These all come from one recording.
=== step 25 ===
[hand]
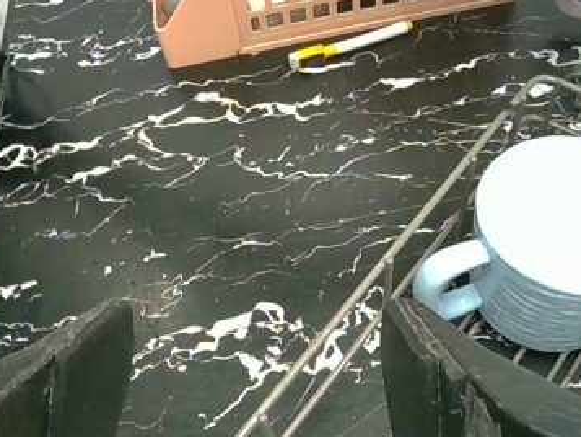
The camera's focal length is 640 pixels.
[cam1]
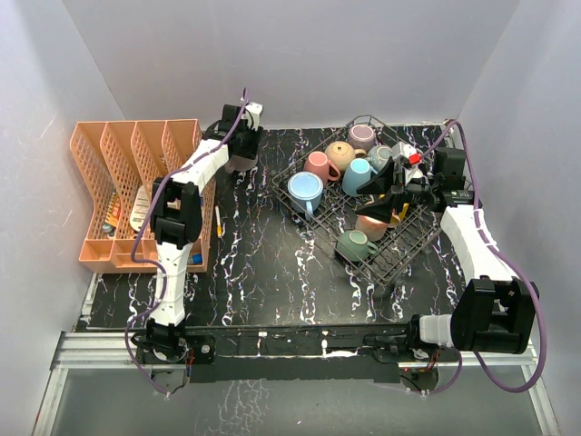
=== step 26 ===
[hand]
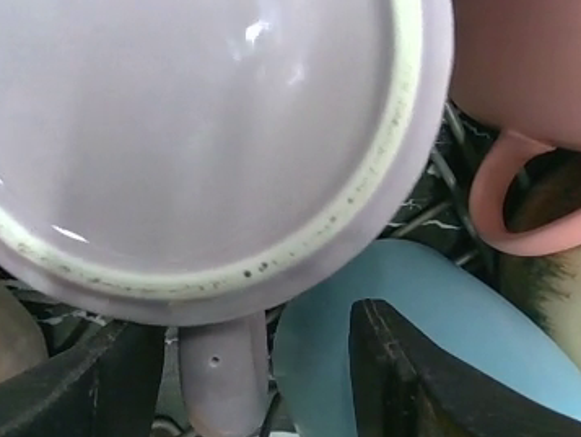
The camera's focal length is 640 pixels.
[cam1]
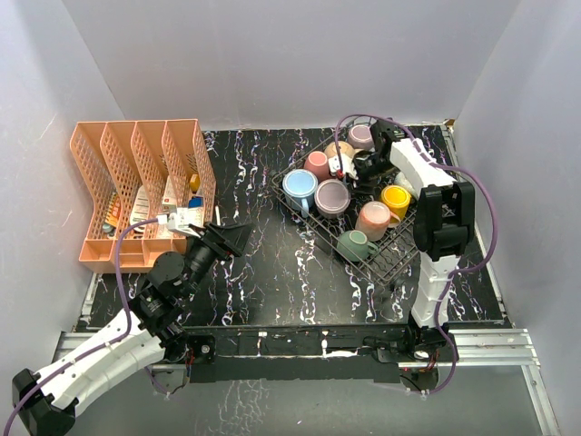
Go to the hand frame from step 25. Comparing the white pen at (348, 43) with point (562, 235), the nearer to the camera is point (562, 235).
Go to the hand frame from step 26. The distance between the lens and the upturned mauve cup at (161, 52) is 105 mm.
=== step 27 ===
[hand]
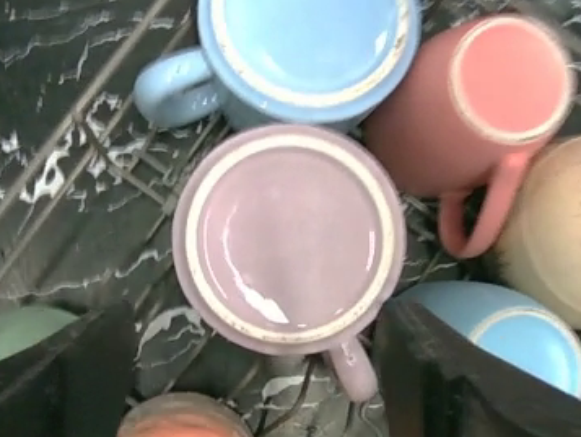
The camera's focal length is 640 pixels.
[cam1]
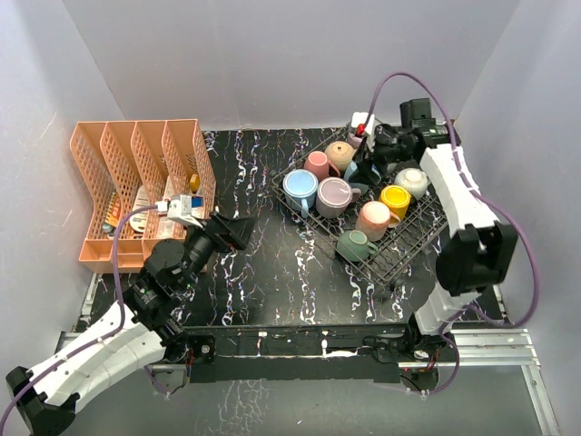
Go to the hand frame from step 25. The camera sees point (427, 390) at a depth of 110 mm.
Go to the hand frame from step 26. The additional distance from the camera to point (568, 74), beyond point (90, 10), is 55 mm.
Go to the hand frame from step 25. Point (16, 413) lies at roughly 84 mm from the camera.
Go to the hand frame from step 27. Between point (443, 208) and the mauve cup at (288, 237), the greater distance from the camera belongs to point (443, 208).
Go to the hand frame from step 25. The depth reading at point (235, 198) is 482 mm.
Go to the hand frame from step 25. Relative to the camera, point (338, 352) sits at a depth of 399 mm.
